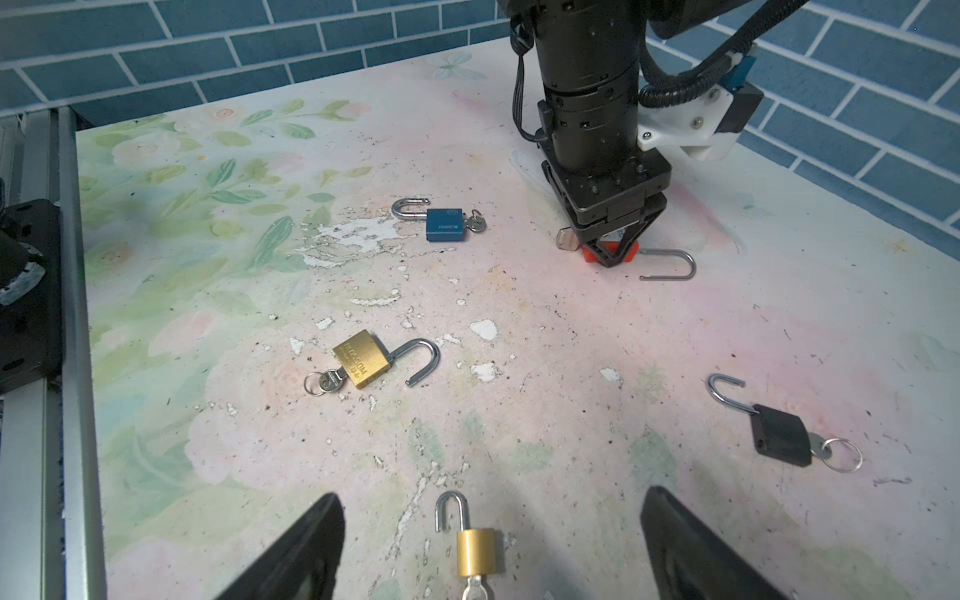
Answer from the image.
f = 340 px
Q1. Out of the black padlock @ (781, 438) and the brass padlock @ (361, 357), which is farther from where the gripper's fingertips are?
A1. The black padlock.

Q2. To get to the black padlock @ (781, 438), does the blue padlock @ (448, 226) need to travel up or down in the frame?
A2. Down.

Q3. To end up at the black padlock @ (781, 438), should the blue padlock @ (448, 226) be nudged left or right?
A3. Right.

